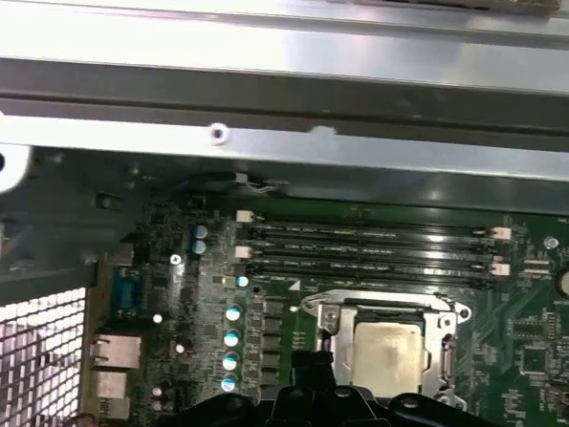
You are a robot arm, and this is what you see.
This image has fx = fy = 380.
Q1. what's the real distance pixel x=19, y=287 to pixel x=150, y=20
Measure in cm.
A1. 20.1

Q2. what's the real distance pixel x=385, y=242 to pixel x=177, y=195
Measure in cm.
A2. 12.9

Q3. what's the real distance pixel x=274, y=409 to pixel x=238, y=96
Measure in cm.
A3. 8.2

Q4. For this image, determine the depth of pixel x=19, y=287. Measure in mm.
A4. 142

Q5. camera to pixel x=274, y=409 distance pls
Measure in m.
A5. 0.103

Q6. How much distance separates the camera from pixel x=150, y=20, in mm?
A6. 262

